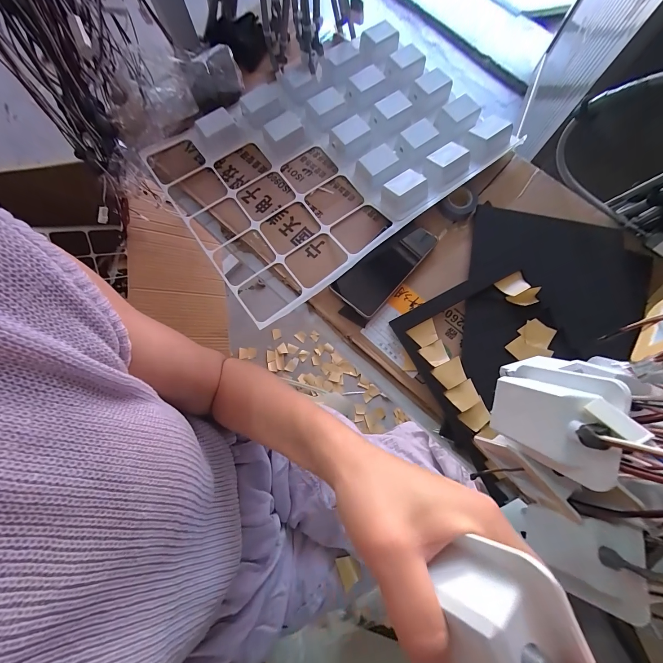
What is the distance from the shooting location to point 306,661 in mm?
810

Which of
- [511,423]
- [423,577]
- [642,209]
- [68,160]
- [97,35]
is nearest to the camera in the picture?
[423,577]

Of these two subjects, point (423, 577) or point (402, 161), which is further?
point (402, 161)

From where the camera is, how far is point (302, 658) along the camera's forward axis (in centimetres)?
81.2

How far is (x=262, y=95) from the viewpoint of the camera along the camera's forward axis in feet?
1.578

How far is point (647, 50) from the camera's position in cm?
56.4

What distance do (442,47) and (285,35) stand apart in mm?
1344

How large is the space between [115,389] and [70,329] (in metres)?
0.044

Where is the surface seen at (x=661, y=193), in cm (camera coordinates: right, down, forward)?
(44.3, -18.5, 40.0)

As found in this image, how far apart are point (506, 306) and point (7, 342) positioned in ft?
1.591

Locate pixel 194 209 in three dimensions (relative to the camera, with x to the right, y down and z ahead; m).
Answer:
(-0.219, -0.194, 0.475)

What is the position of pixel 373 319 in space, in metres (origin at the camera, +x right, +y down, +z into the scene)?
(0.060, -0.017, 0.421)

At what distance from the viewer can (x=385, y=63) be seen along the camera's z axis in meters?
0.546

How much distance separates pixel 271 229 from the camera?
460 mm

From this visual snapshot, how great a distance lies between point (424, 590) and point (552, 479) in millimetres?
157

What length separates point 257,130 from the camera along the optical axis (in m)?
0.486

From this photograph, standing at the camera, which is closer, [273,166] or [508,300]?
[508,300]

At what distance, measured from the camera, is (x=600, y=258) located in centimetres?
42.8

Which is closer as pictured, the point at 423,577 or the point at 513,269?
the point at 423,577

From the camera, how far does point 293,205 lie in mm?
461

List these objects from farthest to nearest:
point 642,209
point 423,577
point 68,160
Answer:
point 68,160 > point 642,209 > point 423,577

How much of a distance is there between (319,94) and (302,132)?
0.078 metres

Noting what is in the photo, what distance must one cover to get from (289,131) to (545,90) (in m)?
1.180
